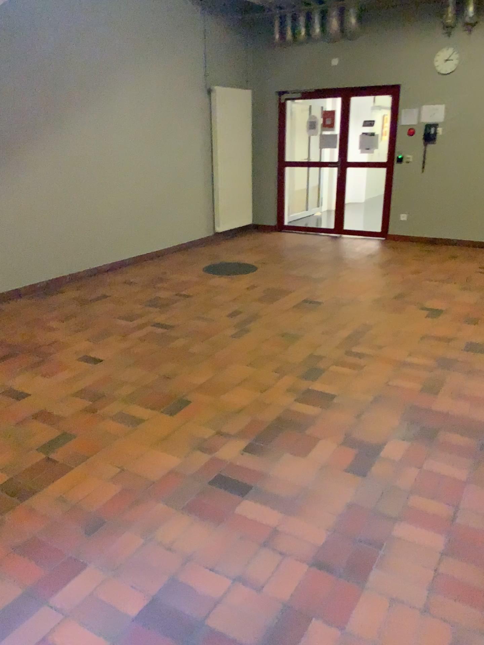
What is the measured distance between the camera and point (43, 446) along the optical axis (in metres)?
2.76

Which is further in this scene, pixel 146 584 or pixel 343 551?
pixel 343 551

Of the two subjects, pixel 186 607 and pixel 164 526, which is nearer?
pixel 186 607

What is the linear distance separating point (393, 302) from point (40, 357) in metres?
3.11

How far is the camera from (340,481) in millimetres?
2455

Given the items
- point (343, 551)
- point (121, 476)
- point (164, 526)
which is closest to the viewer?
point (343, 551)

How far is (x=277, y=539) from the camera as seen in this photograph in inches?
82.5

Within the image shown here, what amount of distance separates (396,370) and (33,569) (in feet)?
8.23

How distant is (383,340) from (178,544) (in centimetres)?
254

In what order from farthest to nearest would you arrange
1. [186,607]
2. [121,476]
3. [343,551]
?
[121,476]
[343,551]
[186,607]

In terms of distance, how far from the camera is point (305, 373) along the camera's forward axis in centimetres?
358

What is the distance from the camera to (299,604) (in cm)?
180

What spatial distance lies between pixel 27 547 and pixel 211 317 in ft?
9.19

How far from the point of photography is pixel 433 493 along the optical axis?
2.35 m

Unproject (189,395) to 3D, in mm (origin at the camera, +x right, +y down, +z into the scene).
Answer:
(-318, 492, 3277)

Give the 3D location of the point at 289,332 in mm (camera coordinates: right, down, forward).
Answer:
(393, 138, 4297)

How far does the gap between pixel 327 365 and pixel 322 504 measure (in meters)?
1.49

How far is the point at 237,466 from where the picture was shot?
8.44 feet

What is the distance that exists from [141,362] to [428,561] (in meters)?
2.33

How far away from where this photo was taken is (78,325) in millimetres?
4531

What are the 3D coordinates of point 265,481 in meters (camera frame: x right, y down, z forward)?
(0.11, 0.76, 2.46)

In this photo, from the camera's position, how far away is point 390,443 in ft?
9.04
